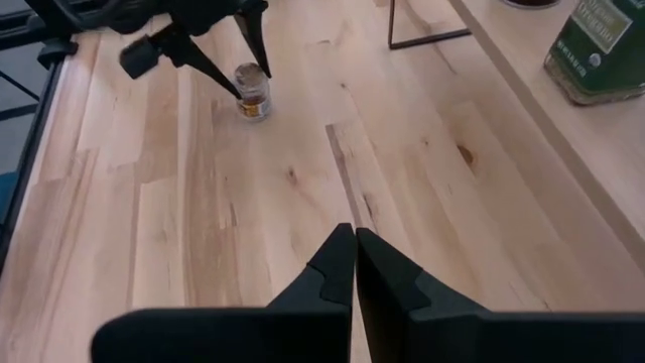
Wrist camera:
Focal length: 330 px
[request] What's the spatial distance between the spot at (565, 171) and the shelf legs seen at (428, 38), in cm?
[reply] about 24.5 cm
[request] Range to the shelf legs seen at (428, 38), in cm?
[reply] about 44.8 cm
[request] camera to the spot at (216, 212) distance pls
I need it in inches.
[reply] about 13.6 in
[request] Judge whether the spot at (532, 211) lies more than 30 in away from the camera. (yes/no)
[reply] no
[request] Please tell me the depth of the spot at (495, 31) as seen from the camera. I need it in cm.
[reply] about 22.7 cm
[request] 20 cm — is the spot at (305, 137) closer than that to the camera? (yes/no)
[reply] no
